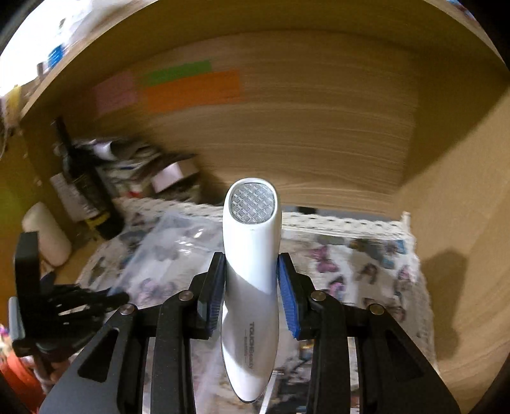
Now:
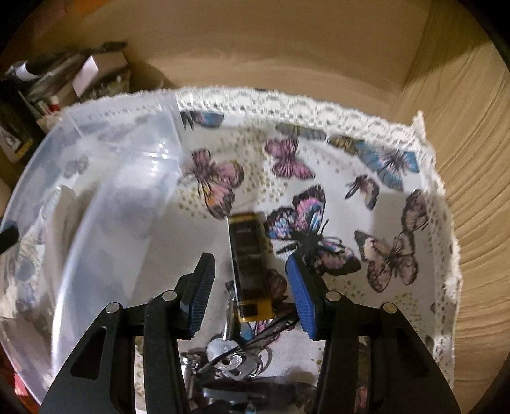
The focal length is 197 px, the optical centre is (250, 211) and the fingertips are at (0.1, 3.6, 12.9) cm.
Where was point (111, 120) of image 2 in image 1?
[193, 220]
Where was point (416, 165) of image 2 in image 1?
[403, 249]
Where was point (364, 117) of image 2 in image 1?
[370, 222]
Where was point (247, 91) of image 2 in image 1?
[296, 214]
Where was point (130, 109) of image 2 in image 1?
[211, 215]
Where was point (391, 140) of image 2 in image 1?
[388, 234]
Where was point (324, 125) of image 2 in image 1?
[344, 234]
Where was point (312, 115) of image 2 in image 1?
[337, 228]
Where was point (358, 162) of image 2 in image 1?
[365, 255]
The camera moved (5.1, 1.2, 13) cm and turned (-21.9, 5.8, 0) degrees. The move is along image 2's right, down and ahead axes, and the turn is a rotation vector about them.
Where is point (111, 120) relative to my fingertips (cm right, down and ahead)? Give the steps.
Match in image 1: (193, 220)
Lens distortion: too large to triangulate
Depth by eye ≈ 20.4 cm
Right of the camera ≈ -19.5 cm
Down from the camera ≈ -12.8 cm
Offset = (right, down, depth) − fingertips = (-19.5, -12.8, 20.4) − (0.1, 3.6, 12.9) = (-19.6, -16.4, 7.5) cm
Is that point where the fingertips would close? no
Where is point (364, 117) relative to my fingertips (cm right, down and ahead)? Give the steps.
Match in image 1: (370, 222)
Lens distortion: too large to triangulate
Depth by eye ≈ 18.4 cm
Right of the camera ≈ 13.5 cm
Down from the camera ≈ -11.1 cm
Offset = (right, down, depth) − fingertips = (13.5, -11.1, 18.4) − (0.1, 3.6, 12.9) = (13.4, -14.7, 5.5) cm
Is that point where the fingertips would close? no
